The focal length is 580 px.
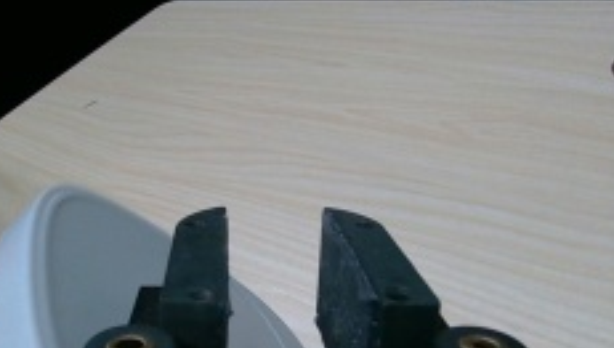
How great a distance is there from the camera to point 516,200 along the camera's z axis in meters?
0.32

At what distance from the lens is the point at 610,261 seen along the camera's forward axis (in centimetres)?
28.0

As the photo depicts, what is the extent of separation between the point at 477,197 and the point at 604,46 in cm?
16.1

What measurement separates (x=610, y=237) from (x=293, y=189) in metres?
0.17

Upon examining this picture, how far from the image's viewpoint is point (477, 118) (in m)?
0.39

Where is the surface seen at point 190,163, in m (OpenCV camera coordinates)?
(-0.088, -0.008, 0.428)

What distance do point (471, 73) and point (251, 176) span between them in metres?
0.17

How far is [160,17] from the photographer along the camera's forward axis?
2.266 ft

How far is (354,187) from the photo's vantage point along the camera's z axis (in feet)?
1.19

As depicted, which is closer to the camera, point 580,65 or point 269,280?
point 269,280

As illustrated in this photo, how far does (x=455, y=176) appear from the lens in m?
0.35

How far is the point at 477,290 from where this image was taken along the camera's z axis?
0.28 metres

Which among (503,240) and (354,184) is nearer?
(503,240)

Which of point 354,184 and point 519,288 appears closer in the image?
point 519,288

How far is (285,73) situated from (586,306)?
0.31m

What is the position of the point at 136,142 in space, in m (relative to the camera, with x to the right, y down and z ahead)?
(-0.143, -0.027, 0.472)

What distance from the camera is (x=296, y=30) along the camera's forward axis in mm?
557

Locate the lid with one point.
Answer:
[83,280]
